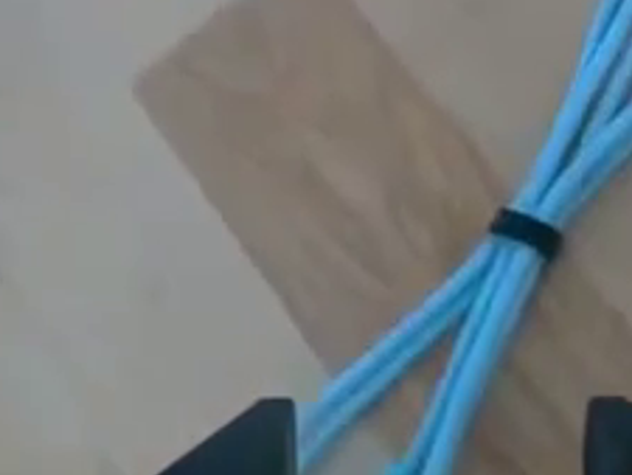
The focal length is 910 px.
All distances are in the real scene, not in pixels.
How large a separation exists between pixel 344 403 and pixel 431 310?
0.076ft

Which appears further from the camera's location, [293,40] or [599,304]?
[293,40]

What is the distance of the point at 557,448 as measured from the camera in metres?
0.155

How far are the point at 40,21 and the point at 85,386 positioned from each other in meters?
0.083

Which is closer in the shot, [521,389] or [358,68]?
[521,389]

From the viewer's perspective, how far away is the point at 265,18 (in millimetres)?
193

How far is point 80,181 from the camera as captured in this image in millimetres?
195

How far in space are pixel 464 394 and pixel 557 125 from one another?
52 millimetres

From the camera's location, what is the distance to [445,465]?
155 mm

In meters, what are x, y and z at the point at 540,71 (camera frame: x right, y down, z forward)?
(0.043, -0.031, 0.173)

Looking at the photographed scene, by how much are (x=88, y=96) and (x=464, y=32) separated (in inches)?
3.20

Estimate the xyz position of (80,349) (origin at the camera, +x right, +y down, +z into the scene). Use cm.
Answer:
(-4.7, 2.3, 18.5)

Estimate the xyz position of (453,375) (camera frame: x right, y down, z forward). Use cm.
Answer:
(2.5, 2.5, 16.1)

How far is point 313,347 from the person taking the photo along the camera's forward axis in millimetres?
172

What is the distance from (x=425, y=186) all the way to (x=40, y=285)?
0.082 m

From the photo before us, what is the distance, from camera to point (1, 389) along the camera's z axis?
0.188m

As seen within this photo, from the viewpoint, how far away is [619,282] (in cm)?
15.9

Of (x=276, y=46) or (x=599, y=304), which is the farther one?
(x=276, y=46)

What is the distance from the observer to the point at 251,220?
182mm

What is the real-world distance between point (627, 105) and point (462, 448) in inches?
2.68

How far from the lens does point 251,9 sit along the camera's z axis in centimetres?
19.4
